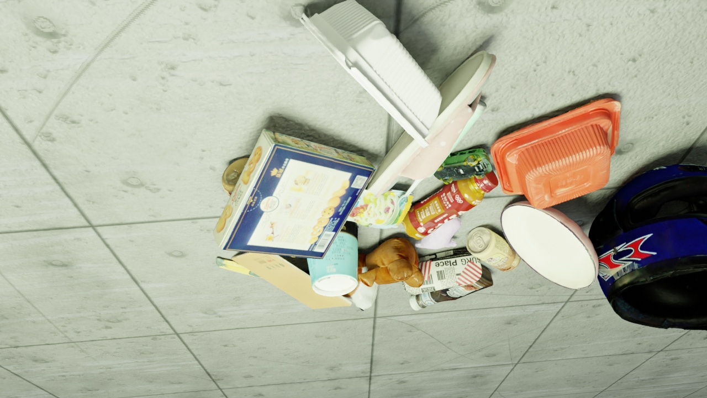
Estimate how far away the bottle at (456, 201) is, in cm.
84.3
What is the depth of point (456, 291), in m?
1.12
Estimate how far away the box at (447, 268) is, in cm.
102.6
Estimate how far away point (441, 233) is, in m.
0.92
